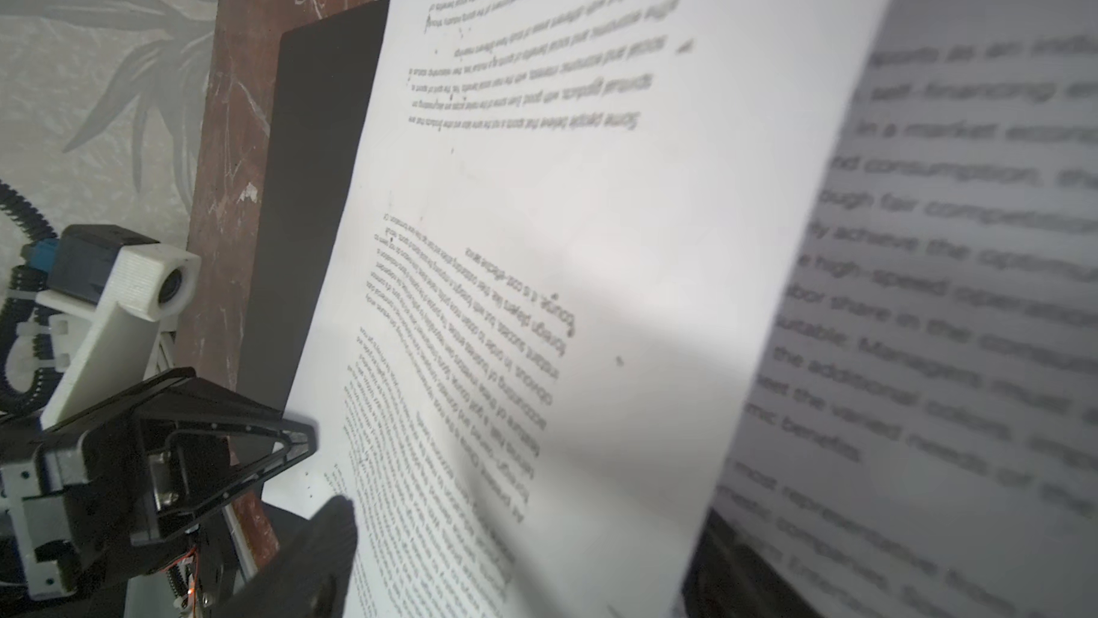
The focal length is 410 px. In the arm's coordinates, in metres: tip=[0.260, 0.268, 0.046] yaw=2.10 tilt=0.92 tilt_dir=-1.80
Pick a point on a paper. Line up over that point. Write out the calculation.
Paper: pixel (911, 481)
Going straight down, the gripper lands at: (580, 480)
Gap right in the image ≈ 0.069 m
Gap up in the image ≈ 0.015 m
Image right, in the arm's axes = (cos(yaw), sin(yaw)) = (cos(2.10), sin(2.10)) = (-0.505, 0.863)
Image up, in the arm's axes = (-sin(yaw), cos(yaw)) = (-0.863, -0.505)
Move = gap right × image right + gap up × image up = 0.069 × (-0.505, 0.863) + 0.015 × (-0.863, -0.505) = (-0.048, 0.052) m
New position = tip + move = (0.260, 0.268) + (-0.048, 0.052) = (0.212, 0.320) m
Length of the move = √((-0.048)² + 0.052²) = 0.071 m
Lined up before moving (within 0.02 m)? 0.071 ≥ 0.02, so no
